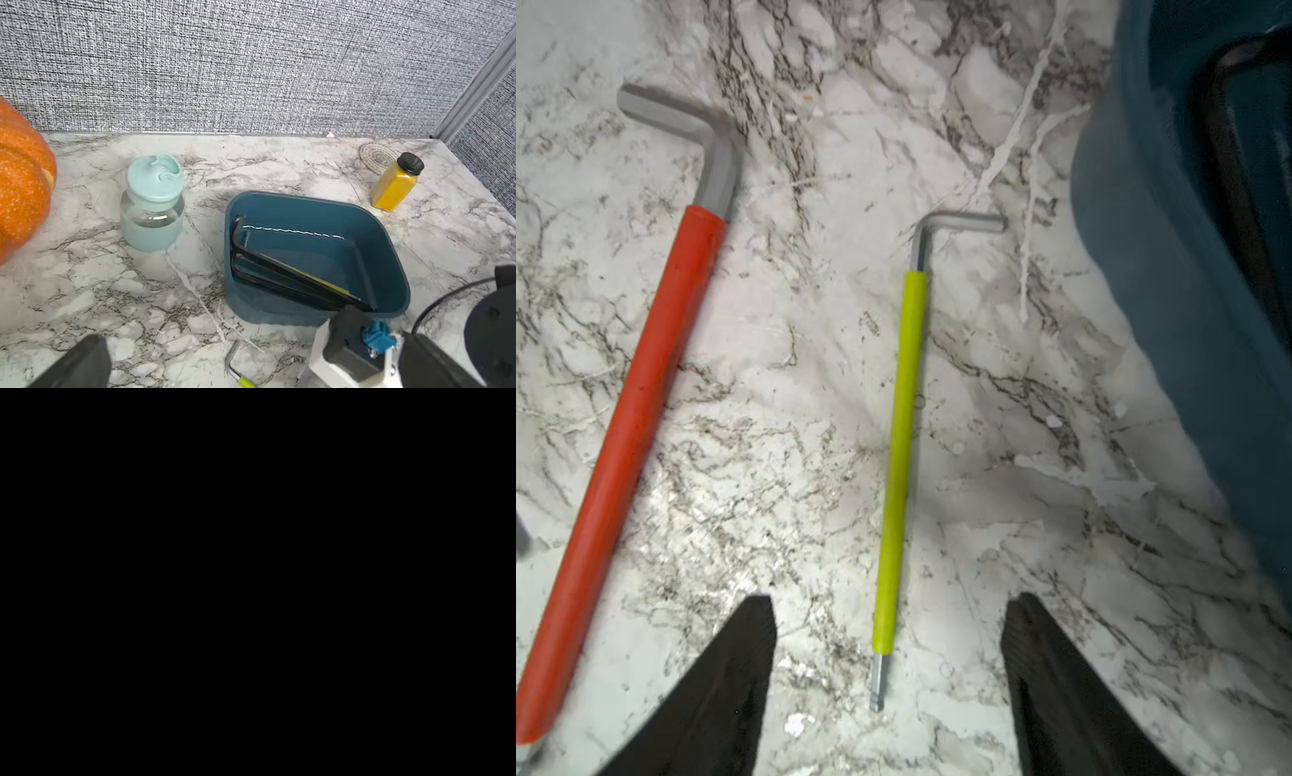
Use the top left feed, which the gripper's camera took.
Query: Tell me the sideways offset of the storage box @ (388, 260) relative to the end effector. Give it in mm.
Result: 199 millimetres right to line up with the storage box @ (388, 260).
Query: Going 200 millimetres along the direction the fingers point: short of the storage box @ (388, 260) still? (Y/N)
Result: Y
